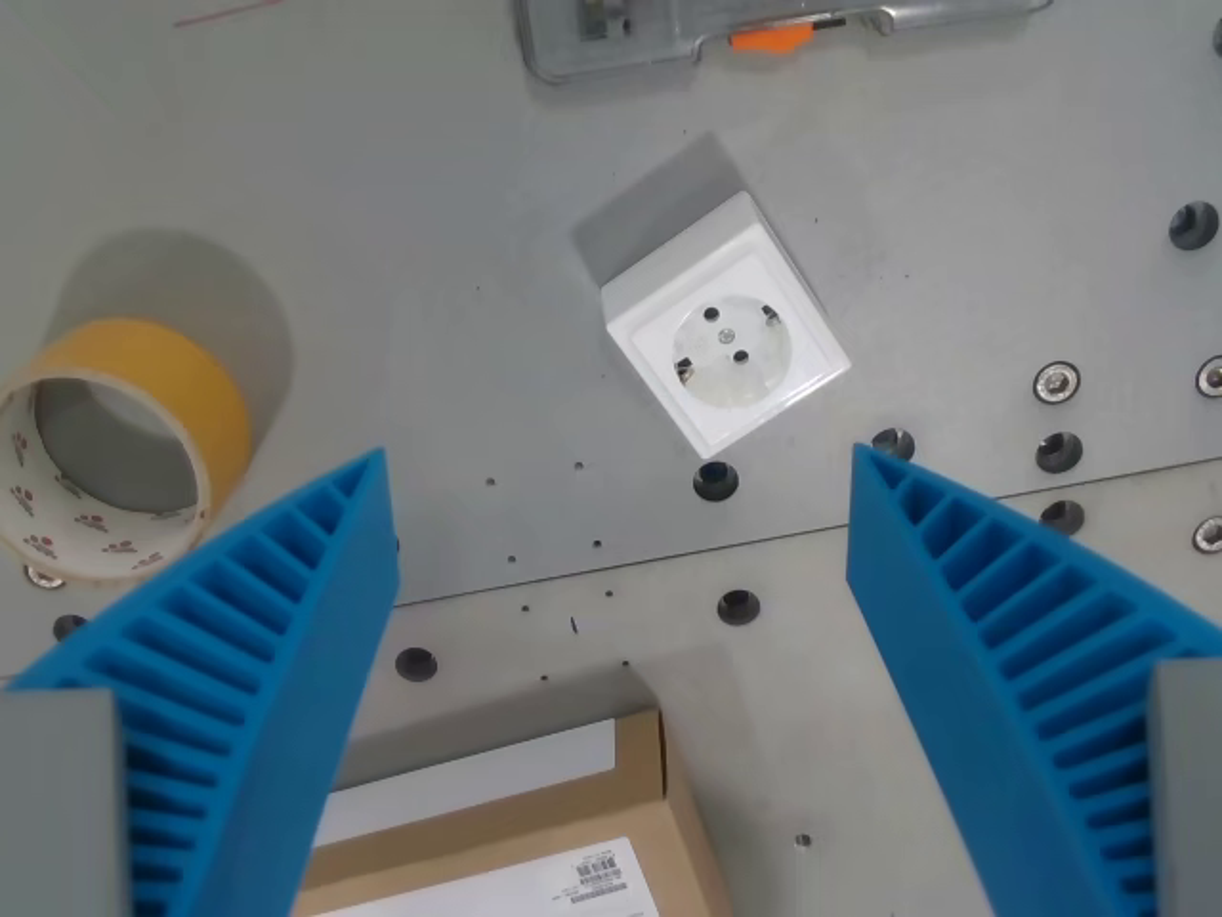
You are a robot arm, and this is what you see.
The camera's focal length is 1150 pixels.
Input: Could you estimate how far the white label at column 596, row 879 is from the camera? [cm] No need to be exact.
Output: The white label at column 596, row 879 is at a depth of 47 cm.
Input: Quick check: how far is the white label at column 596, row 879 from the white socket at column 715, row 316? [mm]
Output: From the white label at column 596, row 879 to the white socket at column 715, row 316 it is 234 mm.
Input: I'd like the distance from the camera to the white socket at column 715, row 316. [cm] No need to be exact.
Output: The distance between the lens and the white socket at column 715, row 316 is 40 cm.
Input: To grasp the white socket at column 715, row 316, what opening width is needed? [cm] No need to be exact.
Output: To grasp the white socket at column 715, row 316, the gripper must open about 6 cm.
